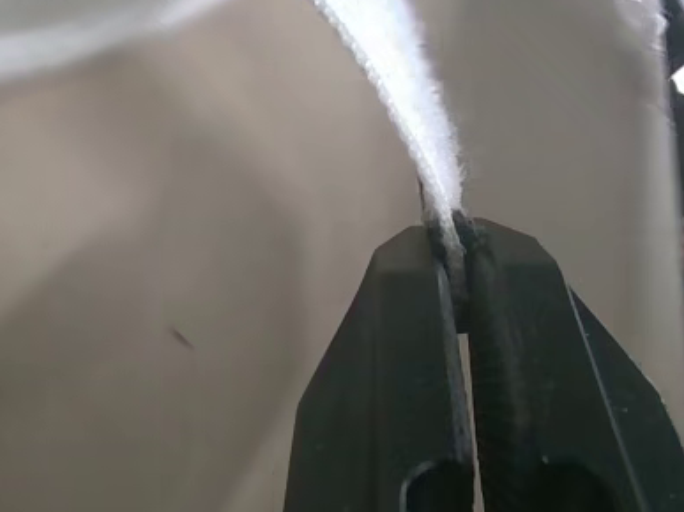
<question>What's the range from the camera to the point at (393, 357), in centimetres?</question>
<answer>6.8 centimetres</answer>
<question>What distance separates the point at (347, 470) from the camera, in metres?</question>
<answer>0.062 metres</answer>
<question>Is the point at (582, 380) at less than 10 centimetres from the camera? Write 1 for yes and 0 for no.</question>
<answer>1</answer>
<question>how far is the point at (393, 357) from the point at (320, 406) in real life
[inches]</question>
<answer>0.3 inches</answer>
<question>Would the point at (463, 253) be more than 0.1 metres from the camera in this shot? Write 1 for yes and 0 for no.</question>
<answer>0</answer>
